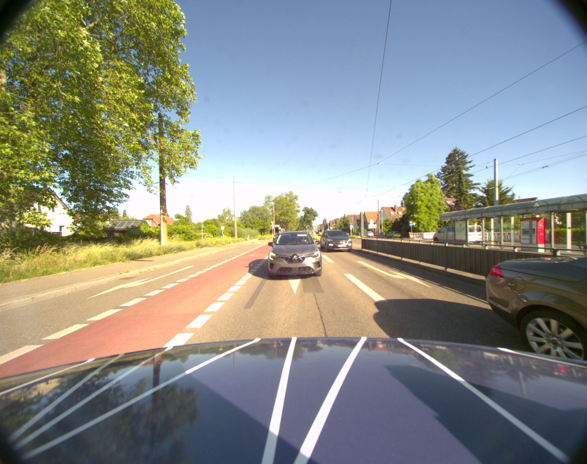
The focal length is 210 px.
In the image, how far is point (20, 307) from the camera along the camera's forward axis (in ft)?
16.3

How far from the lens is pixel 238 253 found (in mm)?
16786

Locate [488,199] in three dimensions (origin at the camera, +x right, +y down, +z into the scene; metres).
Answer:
(43.48, -7.78, 46.14)

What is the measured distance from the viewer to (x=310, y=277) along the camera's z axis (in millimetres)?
6490

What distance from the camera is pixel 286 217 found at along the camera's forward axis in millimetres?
77653

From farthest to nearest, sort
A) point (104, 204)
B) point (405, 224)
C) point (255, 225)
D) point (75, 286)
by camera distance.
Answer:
point (255, 225) > point (405, 224) > point (104, 204) > point (75, 286)

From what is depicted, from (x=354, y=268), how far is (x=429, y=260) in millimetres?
2827

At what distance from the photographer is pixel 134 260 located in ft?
37.3

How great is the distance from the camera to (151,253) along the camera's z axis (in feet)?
41.3

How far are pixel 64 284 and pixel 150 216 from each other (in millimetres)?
68892

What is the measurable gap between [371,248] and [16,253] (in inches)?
711

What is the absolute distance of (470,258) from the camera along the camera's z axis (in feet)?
19.3

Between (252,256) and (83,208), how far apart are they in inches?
415

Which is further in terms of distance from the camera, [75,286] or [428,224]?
[428,224]

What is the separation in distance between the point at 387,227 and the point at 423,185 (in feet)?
73.3

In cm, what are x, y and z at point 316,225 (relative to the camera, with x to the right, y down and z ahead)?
(551, -222, 5078)

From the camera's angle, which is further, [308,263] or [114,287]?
[114,287]

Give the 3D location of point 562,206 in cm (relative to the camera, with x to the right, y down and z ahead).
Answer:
(1307, -138, 1006)

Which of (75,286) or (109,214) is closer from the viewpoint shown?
(75,286)

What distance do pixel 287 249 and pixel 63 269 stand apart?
8893mm

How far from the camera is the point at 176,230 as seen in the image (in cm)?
2608

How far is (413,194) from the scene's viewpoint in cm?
4055

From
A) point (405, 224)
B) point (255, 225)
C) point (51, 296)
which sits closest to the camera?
point (51, 296)
